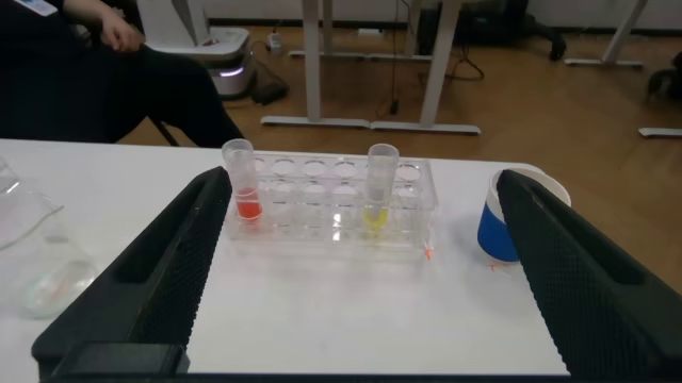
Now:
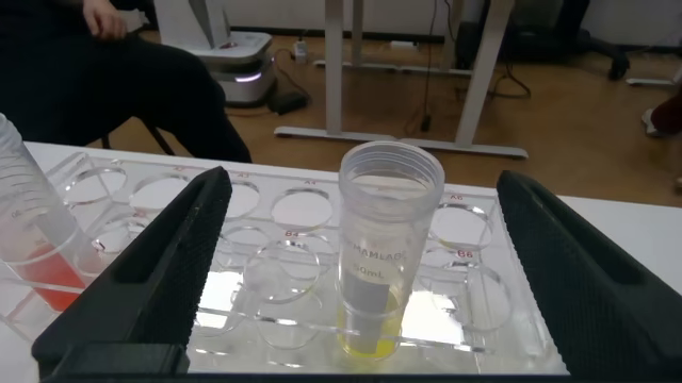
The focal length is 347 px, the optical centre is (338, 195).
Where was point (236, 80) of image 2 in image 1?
[220, 75]
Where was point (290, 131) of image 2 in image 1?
[275, 120]
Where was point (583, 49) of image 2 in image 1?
[528, 33]
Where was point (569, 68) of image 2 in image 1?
[517, 50]
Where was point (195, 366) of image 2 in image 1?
[300, 239]
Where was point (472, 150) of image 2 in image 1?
[434, 129]
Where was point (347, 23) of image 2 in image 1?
[320, 14]
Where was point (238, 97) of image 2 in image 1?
[223, 90]
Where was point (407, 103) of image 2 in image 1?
[377, 89]
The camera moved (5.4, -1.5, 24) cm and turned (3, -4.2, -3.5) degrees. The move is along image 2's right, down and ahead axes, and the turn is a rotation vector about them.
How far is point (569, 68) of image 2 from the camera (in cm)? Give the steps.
In image 1: (517, 50)
Lens distortion: small
Corrected for the turn = (517, 50) rotated by (-3, 4.2, 3.5) degrees = (555, 77)
Parallax in x = 555 − 569 = -14 px
Pixels from centre = 555 − 338 = 217 px
Depth = (focal length × move right − pixels from centre × move ahead) ÷ parallax = (347 × 5.4 − 217 × 24) ÷ (-14) = (1873.8 − 5208) ÷ (-14) = -3334.2 ÷ (-14) = 238.2 cm
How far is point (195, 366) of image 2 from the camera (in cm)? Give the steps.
In image 1: (300, 239)
Lens distortion: small
Corrected for the turn = (300, 239) rotated by (-3, 4.2, 3.5) degrees = (322, 256)
Parallax in x = 322 − 195 = 127 px
Pixels from centre = 322 − 338 = -16 px
Depth = (focal length × move right − pixels from centre × move ahead) ÷ parallax = (347 × 5.4 − (-16) × 24) ÷ 127 = (1873.8 − (-384)) ÷ 127 = 2257.8 ÷ 127 = 17.8 cm
